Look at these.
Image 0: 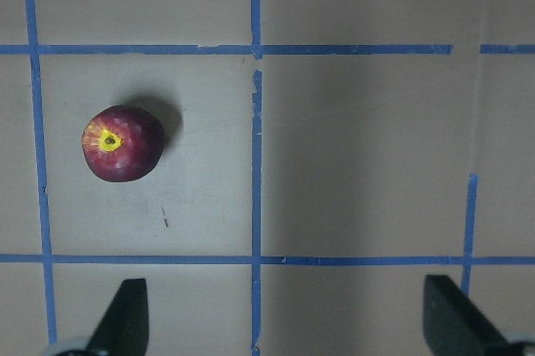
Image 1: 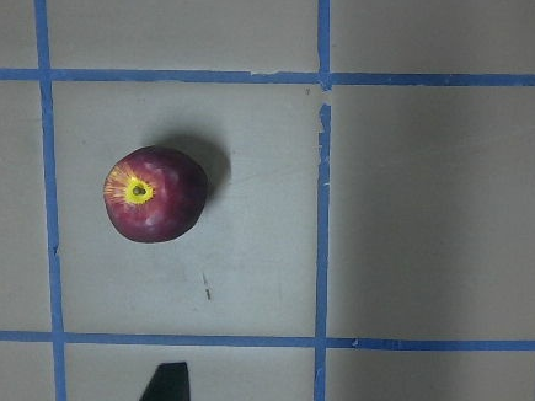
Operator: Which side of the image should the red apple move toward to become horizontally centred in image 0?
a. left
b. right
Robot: b
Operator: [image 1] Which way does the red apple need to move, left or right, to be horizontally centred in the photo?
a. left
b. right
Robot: b
